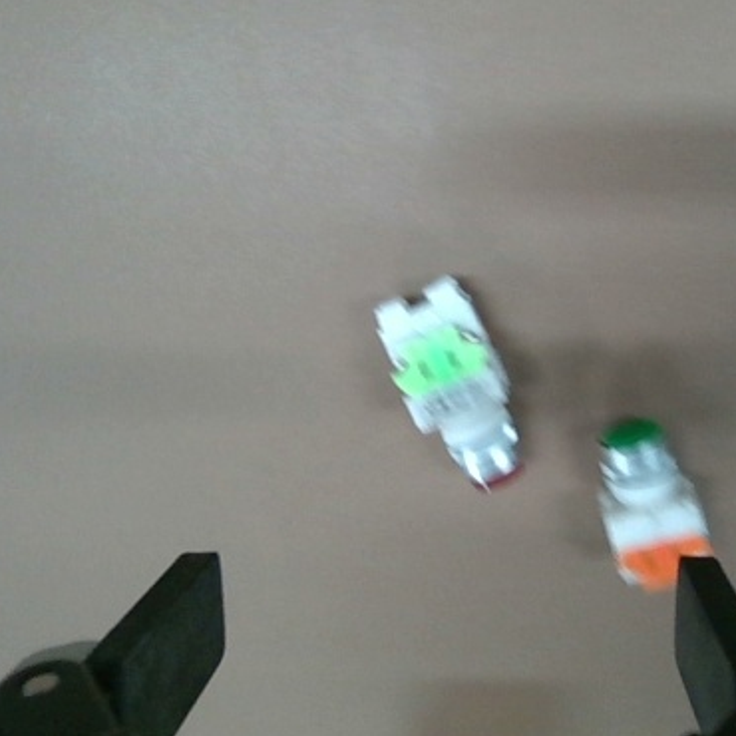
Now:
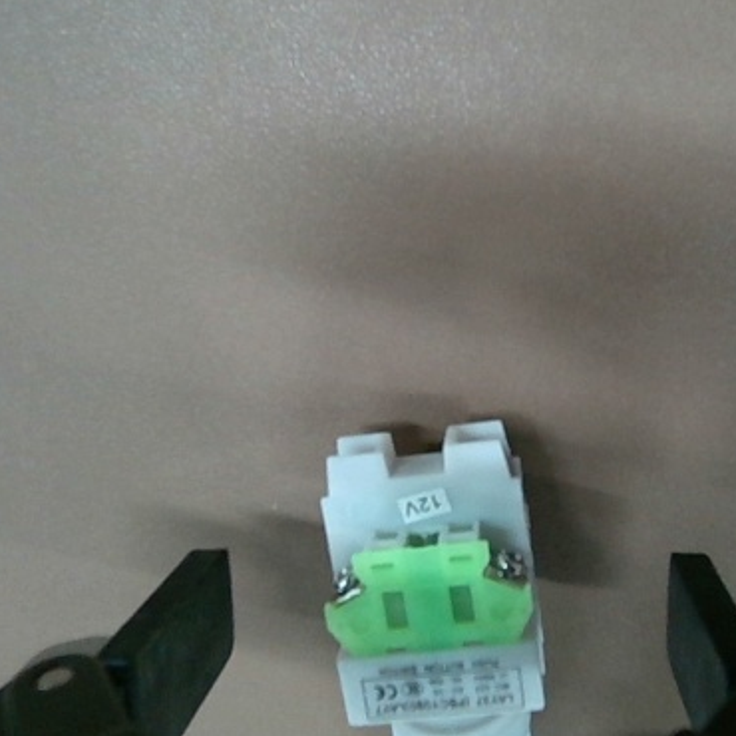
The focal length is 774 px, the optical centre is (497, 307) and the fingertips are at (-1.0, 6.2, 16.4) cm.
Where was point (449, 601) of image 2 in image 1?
[447, 358]
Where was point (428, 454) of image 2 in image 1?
[423, 300]
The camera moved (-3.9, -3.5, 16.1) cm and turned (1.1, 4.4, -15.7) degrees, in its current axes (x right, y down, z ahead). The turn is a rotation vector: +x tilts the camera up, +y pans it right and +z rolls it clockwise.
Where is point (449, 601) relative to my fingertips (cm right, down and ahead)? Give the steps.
In image 1: (447, 358)
Lens distortion: small
With the camera's turn undone = (447, 358) rotated by (-1.1, -4.4, 15.7) degrees = (373, 350)
Shift in y = 350 − 601 = -251 px
Pixels from centre = 350 − 307 = 43 px
Depth = (focal length × move down − pixels from centre × move ahead) ÷ shift = (774 × (-3.5) − 43 × 16.1) ÷ (-251) = (-2709 − 692.3) ÷ (-251) = -3401.3 ÷ (-251) = 13.6 cm
Right of the camera = (x − centre x) × depth ÷ focal length = (449 − 497) × 13.6 ÷ 774 = -0.8 cm
Down from the camera = (y − centre y) × depth ÷ focal length = (601 − 307) × 13.6 ÷ 774 = 5.2 cm
Offset = (right, down, depth) − fingertips = (-0.8, 5.2, 13.6) − (-1.0, 6.2, 16.4) = (0.2, -1.0, -2.8) cm
Is that point where the fingertips would close? maybe
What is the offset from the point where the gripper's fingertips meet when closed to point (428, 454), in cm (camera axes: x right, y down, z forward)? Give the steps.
In image 1: (423, 300)
Lens distortion: small
With the camera's turn undone = (423, 300) rotated by (-1.1, -4.4, 15.7) degrees = (366, 287)
Shift in y = 287 − 454 = -167 px
Pixels from centre = 287 − 307 = -20 px
Depth = (focal length × move down − pixels from centre × move ahead) ÷ shift = (774 × (-3.5) − (-20) × 16.1) ÷ (-167) = (-2709 − (-322)) ÷ (-167) = -2387 ÷ (-167) = 14.3 cm
Right of the camera = (x − centre x) × depth ÷ focal length = (428 − 497) × 14.3 ÷ 774 = -1.3 cm
Down from the camera = (y − centre y) × depth ÷ focal length = (454 − 307) × 14.3 ÷ 774 = 2.7 cm
Offset = (right, down, depth) − fingertips = (-1.3, 2.7, 14.3) − (-1.0, 6.2, 16.4) = (-0.3, -3.5, -2.1) cm
Is that point where the fingertips would close? no
